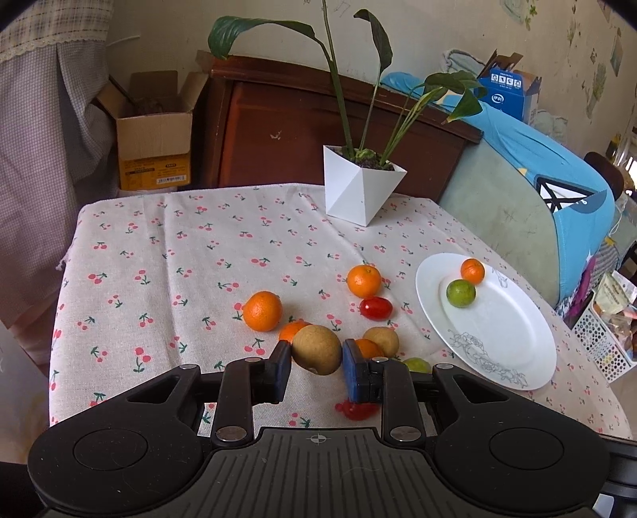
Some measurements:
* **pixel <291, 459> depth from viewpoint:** 2.0 in.
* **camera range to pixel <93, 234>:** 9.1 in.
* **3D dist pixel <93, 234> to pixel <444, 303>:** 14.5 in.
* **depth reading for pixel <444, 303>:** 11.6 in.
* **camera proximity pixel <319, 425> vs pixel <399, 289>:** Pixel <319, 425>.
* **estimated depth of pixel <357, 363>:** 4.4 in.
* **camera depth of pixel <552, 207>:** 14.8 in.
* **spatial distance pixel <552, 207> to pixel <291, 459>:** 20.9 in.
